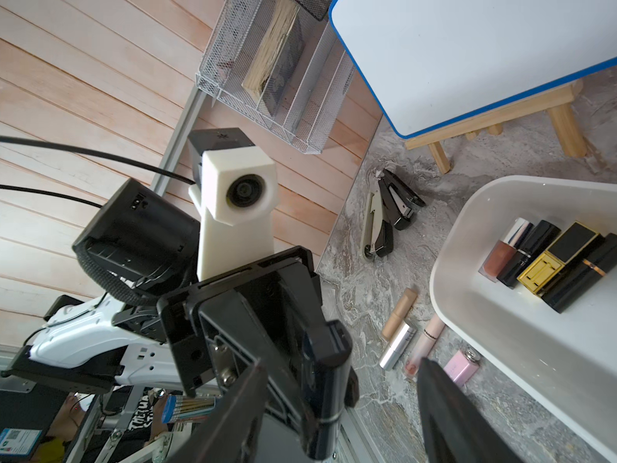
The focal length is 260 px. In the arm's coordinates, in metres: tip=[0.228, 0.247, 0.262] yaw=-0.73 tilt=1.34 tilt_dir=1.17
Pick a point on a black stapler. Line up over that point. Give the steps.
Black stapler: pixel (402, 201)
Spot straight below the gripper: (602, 429)
Offset right in the picture ≈ -0.129 m
Offset up in the picture ≈ 0.334 m
Picture right, in the arm's axes = (cos(yaw), sin(yaw)) = (cos(-0.73), sin(-0.73)) = (0.745, -0.667)
Picture up, in the arm's axes = (-sin(yaw), cos(yaw)) = (0.667, 0.745)
Move = offset right · picture right + offset up · picture up = -0.129 · (0.745, -0.667) + 0.334 · (0.667, 0.745) = (0.127, 0.335) m
Target = tip + move = (0.228, 0.247) + (0.127, 0.335) = (0.355, 0.582) m
Length of the move = √(0.127² + 0.335²) = 0.358 m
Lined up before the move (within 0.02 m)? 0.358 ≥ 0.02, so no
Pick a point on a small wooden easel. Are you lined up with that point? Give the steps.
Small wooden easel: pixel (565, 124)
Spot straight below the gripper: (602, 429)
Offset right in the picture ≈ 0.106 m (as if seen from straight overhead; perspective puts the point's pixel left of the landing spot)
Offset up in the picture ≈ 0.229 m
Picture right, in the arm's axes = (cos(yaw), sin(yaw)) = (cos(-0.73), sin(-0.73)) = (0.745, -0.667)
Picture up, in the arm's axes = (-sin(yaw), cos(yaw)) = (0.667, 0.745)
Move = offset right · picture right + offset up · picture up = 0.106 · (0.745, -0.667) + 0.229 · (0.667, 0.745) = (0.232, 0.100) m
Target = tip + move = (0.228, 0.247) + (0.232, 0.100) = (0.460, 0.347) m
Length of the move = √(0.232² + 0.100²) = 0.253 m
Lined up (within 0.02 m)? 0.253 ≥ 0.02, so no
